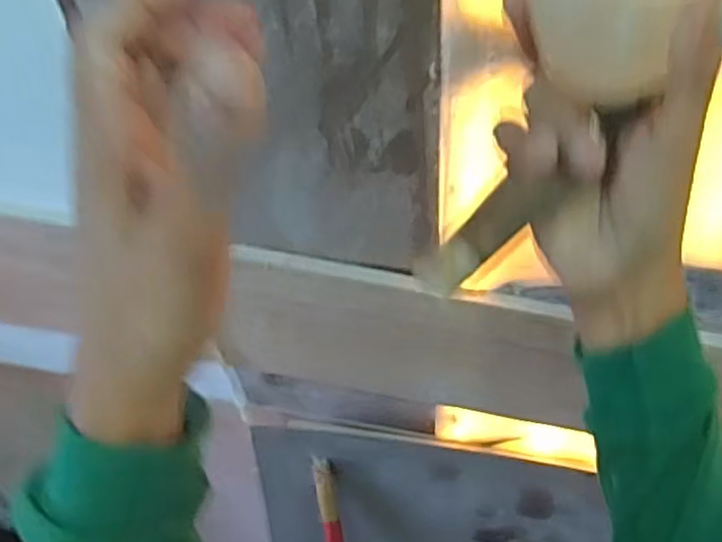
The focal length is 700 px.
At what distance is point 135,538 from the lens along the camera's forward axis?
1.070 feet

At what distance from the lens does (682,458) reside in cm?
34.6

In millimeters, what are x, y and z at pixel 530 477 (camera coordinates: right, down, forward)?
(249, 303, 969)

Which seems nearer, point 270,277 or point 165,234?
point 165,234

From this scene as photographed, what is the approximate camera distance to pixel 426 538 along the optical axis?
1.12 meters

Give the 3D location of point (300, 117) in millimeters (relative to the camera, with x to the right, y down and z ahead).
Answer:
(-45, -125, 638)

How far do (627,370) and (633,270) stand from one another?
5.6 cm

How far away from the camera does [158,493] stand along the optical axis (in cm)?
32.7

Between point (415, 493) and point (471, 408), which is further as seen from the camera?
point (415, 493)

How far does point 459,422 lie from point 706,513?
601 millimetres

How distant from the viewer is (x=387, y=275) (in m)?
0.76

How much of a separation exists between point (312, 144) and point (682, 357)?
0.40 meters

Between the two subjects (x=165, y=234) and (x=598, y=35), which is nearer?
(x=165, y=234)

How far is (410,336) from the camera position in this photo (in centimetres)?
82.6

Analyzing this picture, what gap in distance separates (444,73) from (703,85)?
24.9cm

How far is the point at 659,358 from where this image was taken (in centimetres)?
34.8

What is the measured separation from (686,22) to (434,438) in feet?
2.51

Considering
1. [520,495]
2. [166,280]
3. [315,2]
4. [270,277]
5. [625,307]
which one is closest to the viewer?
[166,280]

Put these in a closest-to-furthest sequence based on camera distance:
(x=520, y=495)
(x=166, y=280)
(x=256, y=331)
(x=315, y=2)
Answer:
1. (x=166, y=280)
2. (x=315, y=2)
3. (x=256, y=331)
4. (x=520, y=495)

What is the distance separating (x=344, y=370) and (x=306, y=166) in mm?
332

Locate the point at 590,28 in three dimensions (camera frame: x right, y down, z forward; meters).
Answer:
(0.102, -0.103, 0.311)

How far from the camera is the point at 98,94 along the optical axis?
11.75 inches

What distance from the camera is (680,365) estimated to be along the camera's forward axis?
1.149 feet
